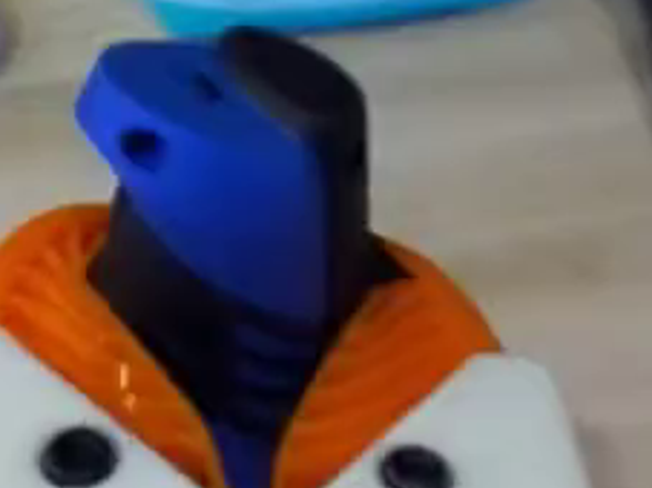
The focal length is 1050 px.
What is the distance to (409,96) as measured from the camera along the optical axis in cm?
57.6

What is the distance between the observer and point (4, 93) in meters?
0.603

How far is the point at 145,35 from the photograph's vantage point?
0.609m

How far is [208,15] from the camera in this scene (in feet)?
1.906

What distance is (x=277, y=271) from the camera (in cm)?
16.3

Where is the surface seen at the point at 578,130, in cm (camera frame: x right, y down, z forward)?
(13.0, -6.0, 55.7)

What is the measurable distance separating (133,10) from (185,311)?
0.488 metres

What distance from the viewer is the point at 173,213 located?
161mm

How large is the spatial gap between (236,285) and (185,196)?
0.016 metres

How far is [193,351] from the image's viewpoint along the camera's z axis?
165 mm

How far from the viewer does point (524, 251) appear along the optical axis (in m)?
0.532

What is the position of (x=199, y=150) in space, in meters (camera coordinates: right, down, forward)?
(-0.019, -0.014, 0.157)

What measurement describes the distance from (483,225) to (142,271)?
392 mm

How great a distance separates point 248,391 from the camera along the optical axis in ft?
0.549

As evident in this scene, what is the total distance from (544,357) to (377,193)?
0.386ft

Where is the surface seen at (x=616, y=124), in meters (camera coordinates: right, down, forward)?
(0.149, -0.062, 0.556)
